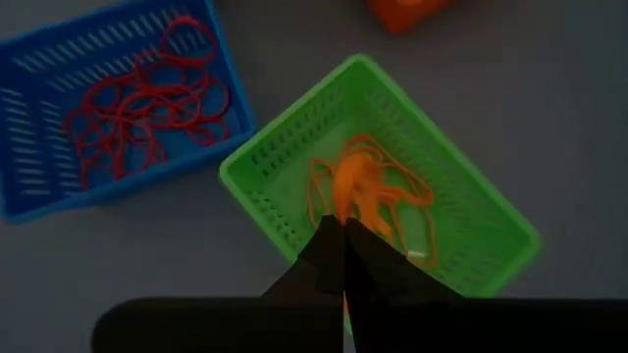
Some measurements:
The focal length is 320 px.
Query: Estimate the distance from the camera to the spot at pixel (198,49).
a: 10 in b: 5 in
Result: a
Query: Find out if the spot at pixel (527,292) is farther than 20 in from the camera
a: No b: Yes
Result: a
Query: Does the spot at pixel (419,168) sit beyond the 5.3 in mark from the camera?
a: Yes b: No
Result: a
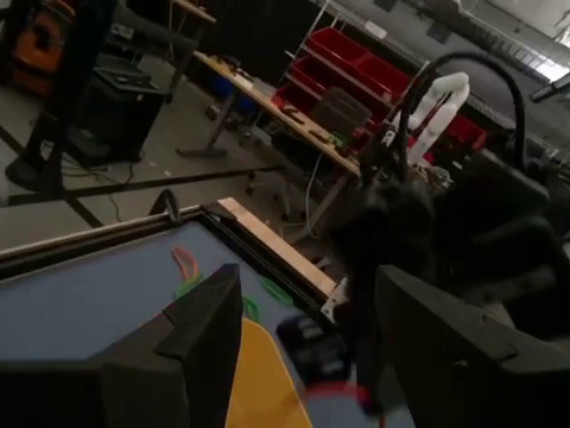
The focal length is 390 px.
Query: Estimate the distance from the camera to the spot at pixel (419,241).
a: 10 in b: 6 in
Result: a
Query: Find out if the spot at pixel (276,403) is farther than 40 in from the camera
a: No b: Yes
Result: a
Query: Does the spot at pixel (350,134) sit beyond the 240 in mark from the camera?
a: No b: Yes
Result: a
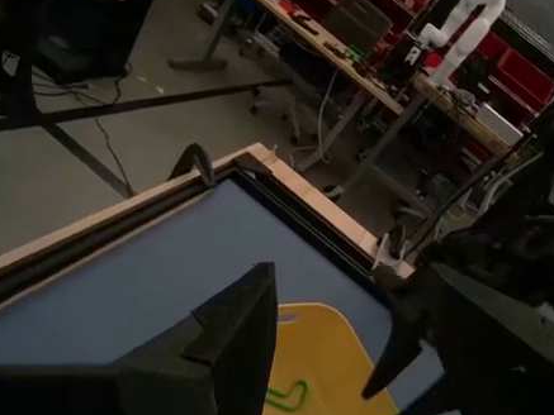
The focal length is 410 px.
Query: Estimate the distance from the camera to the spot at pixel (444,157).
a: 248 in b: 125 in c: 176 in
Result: b
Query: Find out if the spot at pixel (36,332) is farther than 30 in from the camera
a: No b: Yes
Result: a
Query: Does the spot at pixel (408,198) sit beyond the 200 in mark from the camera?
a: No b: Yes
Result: a
